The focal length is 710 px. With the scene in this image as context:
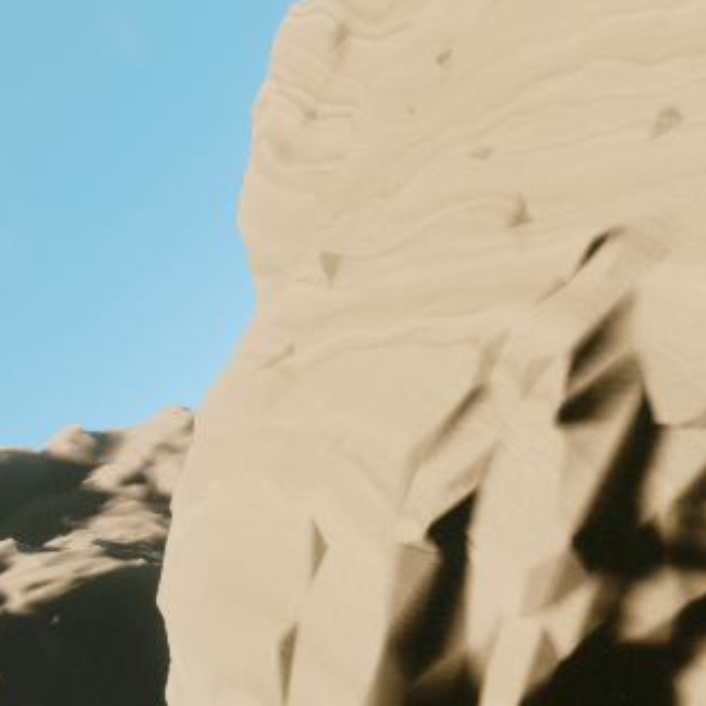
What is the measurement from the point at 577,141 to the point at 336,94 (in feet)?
42.0

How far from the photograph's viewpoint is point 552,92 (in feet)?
43.8

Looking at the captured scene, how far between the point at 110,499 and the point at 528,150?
72709 millimetres

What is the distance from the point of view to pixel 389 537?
958 centimetres

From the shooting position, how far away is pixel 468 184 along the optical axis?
40.4 ft

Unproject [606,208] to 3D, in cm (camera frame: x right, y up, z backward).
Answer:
(329, 196, -1010)

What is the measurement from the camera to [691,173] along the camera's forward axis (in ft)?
32.0

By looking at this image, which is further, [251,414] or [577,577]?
[251,414]

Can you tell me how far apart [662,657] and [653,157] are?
6385 mm

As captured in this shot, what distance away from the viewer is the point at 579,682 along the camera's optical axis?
30.7 feet

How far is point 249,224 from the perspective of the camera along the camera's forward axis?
74.9 ft

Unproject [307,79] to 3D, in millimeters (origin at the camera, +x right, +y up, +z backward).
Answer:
(-1625, 9149, -23374)

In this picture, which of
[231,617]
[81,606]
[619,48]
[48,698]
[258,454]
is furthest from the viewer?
[81,606]

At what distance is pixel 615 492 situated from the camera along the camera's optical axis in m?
8.81

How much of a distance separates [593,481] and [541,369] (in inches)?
53.6

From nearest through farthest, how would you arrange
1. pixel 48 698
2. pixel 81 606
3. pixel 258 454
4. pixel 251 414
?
pixel 258 454, pixel 251 414, pixel 48 698, pixel 81 606

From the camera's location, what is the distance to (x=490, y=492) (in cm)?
912

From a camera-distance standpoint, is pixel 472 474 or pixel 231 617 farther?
pixel 231 617

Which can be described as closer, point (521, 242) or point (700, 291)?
point (700, 291)

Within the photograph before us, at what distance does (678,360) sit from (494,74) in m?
8.94

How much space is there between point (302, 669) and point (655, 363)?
574 cm

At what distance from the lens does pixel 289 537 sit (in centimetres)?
1012

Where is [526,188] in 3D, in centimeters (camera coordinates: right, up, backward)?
(257, 257, -1144)
